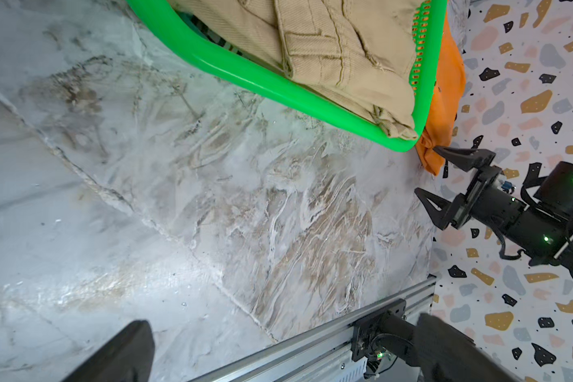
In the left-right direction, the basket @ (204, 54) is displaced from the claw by 4.5 centimetres to the left.
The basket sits 15.2 centimetres from the camera.
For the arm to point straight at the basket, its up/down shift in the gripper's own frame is 7.4 centimetres up.
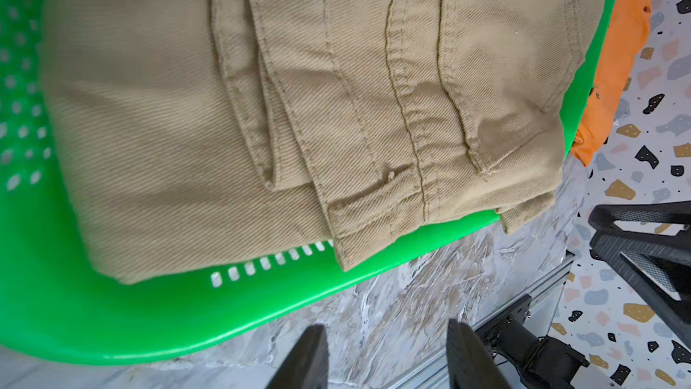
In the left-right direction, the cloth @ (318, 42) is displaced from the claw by 3.2 centimetres to the left.
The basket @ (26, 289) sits 9.0 centimetres from the camera.
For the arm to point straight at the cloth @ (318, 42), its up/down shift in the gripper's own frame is 6.7 centimetres up.
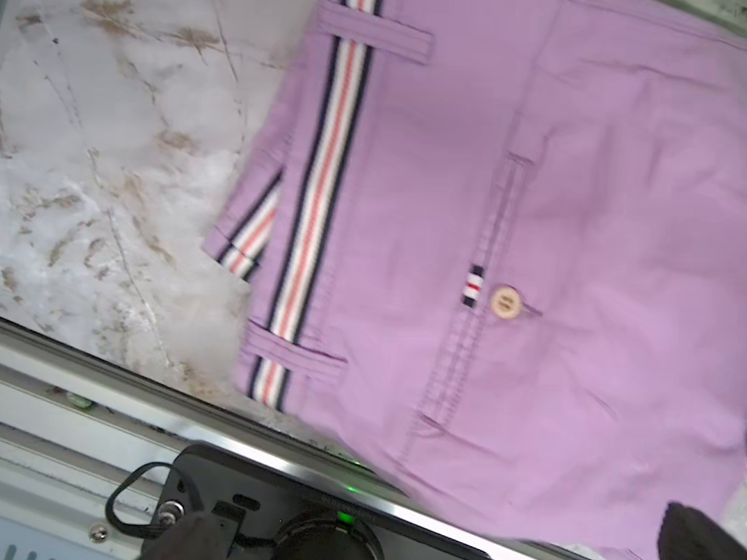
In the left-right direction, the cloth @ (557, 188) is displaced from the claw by 5.7 centimetres to the right.
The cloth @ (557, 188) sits 23.3 centimetres from the camera.
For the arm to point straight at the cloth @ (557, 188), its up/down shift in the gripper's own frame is 1.3 centimetres up.
